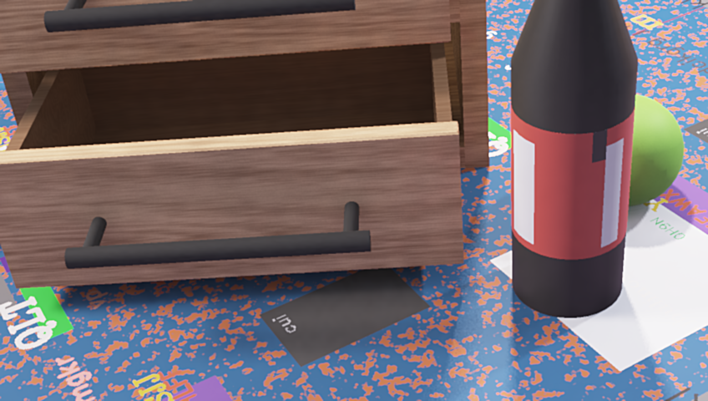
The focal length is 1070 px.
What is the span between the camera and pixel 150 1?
0.57 meters

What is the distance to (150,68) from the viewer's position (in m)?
0.71

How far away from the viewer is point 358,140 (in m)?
0.54

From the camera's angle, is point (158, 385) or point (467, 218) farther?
point (467, 218)

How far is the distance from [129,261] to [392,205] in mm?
139

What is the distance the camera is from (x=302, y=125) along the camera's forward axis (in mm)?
719

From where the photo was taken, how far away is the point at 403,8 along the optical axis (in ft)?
1.86

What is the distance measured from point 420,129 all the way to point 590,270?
4.48 inches

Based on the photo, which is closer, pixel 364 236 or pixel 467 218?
pixel 364 236

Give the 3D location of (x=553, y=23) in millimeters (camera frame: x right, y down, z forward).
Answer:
(91, -80, 485)

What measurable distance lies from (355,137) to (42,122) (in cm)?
20.6

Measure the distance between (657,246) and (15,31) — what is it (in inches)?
14.82

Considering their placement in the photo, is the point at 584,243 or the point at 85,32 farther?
the point at 85,32

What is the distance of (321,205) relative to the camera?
22.27 inches

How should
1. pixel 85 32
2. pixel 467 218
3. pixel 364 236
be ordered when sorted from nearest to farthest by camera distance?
pixel 364 236, pixel 85 32, pixel 467 218

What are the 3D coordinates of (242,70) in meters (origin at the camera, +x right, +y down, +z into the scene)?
(-0.074, -0.086, 0.707)

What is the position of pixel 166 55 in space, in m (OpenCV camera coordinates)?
(-0.103, -0.079, 0.586)

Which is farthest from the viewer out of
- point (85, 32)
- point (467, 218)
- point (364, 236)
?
point (467, 218)

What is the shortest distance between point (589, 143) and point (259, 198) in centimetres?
17.3

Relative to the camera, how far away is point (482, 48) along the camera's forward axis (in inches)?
25.34

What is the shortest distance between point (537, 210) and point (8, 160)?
0.893 feet

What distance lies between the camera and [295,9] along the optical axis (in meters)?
0.53

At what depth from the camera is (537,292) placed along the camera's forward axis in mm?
568
